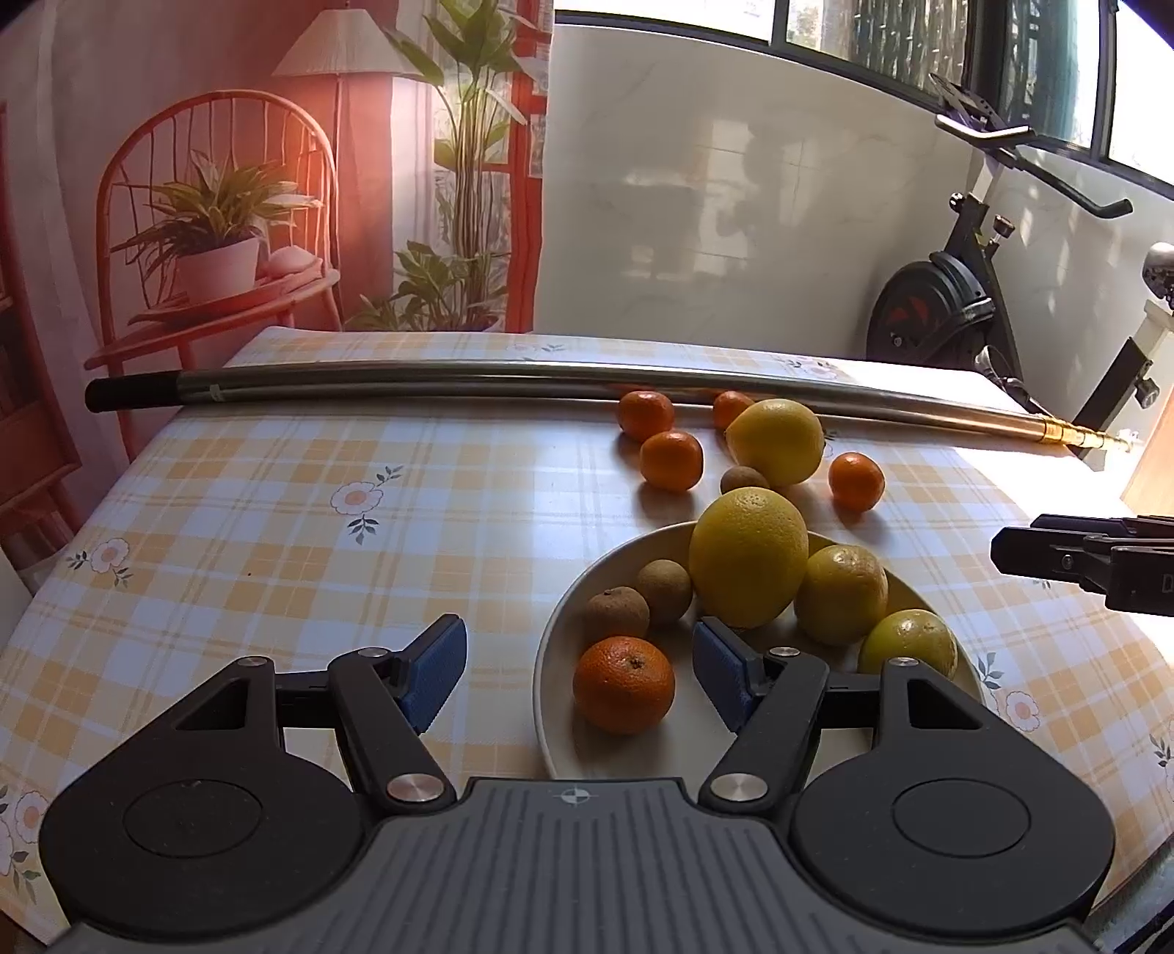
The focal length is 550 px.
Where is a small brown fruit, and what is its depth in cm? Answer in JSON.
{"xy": [666, 588], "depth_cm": 22.9}
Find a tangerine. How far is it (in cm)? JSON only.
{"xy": [625, 684], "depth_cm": 18.1}
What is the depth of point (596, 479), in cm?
33.2
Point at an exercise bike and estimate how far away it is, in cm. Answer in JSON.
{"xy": [939, 312], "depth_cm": 106.6}
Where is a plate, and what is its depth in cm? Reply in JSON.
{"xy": [690, 740], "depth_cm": 19.5}
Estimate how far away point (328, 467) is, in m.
0.32
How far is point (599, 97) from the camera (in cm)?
109.2
